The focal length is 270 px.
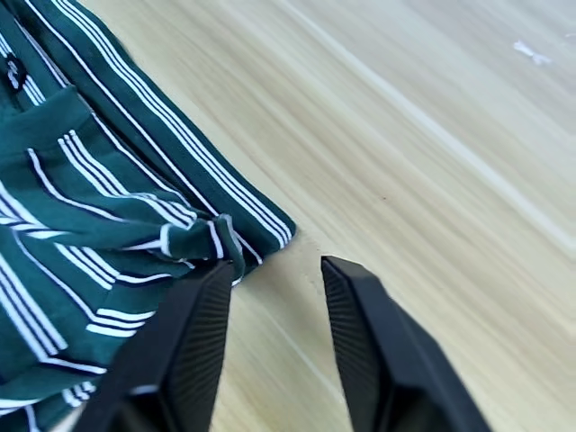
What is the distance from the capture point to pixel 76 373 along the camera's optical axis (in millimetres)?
123

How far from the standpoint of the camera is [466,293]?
15.3 cm

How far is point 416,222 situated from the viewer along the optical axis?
167 millimetres

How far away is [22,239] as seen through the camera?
0.14 meters

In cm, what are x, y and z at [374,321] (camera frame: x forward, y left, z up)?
(6.3, -2.0, -2.1)

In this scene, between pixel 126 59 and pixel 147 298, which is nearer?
pixel 147 298

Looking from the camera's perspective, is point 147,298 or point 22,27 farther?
point 22,27

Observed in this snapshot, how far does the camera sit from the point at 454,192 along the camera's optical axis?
0.18 m

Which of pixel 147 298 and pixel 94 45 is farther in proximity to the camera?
pixel 94 45

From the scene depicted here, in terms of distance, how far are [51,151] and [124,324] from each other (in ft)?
0.36

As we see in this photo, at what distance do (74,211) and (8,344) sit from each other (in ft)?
0.22

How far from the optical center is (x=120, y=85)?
0.17 meters

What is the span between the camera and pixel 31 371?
12.0cm

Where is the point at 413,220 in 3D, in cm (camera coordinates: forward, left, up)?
(16.8, -7.7, 0.7)

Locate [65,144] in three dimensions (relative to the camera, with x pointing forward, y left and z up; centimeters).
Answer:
(15.8, 12.9, 5.0)

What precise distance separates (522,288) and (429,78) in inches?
6.29

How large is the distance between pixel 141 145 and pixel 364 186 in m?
0.14

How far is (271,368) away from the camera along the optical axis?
5.35 inches

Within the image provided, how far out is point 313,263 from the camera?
0.15 m

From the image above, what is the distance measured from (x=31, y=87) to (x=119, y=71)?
55mm

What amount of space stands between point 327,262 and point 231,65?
17.3 cm
